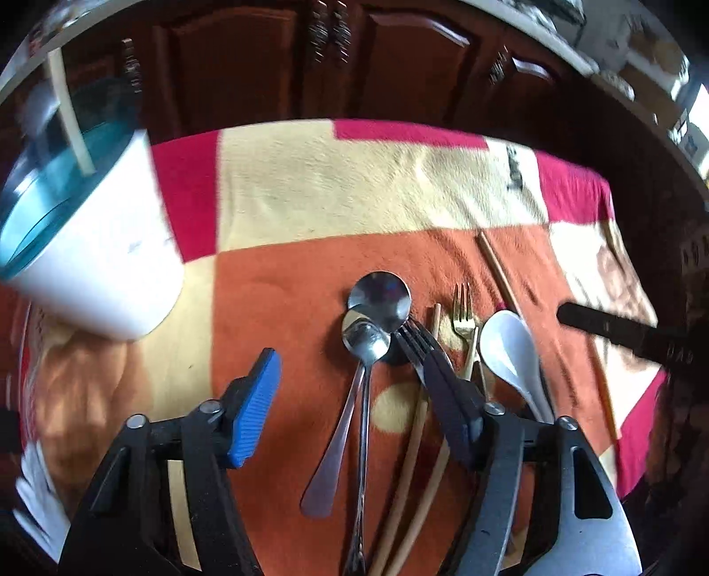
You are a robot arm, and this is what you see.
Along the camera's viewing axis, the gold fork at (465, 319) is 19 cm out.
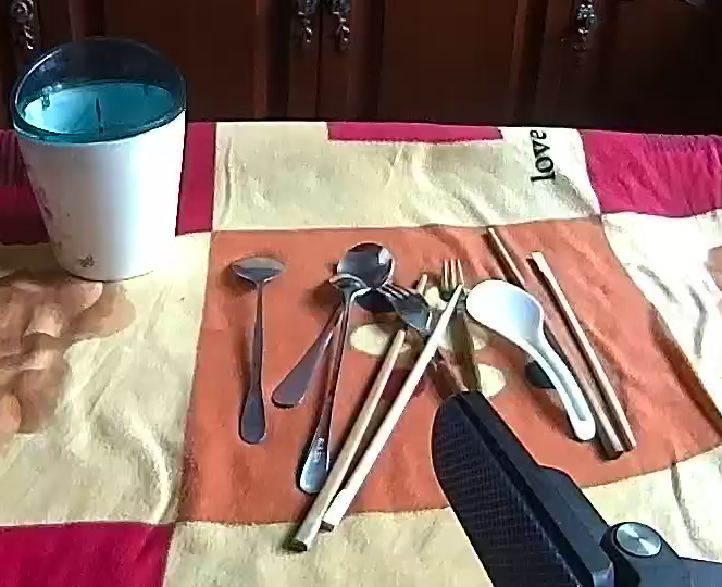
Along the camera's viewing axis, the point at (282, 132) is 56 cm out.
